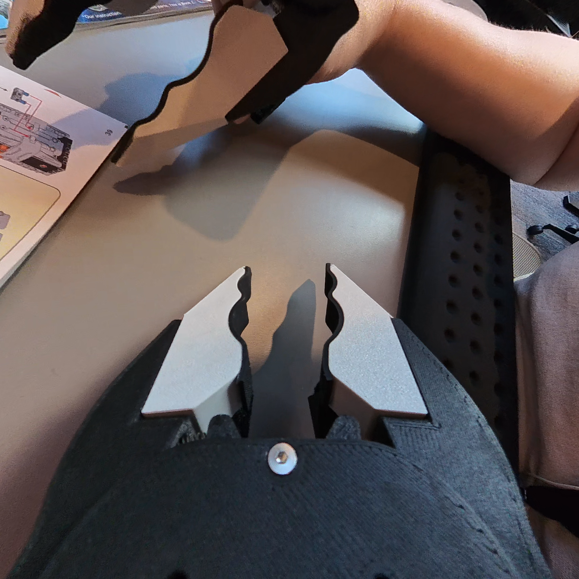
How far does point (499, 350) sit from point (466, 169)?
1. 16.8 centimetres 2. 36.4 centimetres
1. 16.8 centimetres
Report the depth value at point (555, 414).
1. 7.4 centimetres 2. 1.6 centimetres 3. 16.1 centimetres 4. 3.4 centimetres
3. 16.1 centimetres
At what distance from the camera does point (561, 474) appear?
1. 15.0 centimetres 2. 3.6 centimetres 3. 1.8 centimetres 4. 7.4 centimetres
1. 15.0 centimetres
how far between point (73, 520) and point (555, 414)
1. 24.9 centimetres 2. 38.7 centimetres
1. 24.9 centimetres
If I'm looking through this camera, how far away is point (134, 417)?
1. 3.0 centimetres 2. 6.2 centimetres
2. 6.2 centimetres
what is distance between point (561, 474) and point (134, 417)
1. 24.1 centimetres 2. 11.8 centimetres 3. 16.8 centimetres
1. 24.1 centimetres
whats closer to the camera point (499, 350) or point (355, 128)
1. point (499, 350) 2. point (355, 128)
1. point (499, 350)
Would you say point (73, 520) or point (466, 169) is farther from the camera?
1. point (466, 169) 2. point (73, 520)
1. point (466, 169)
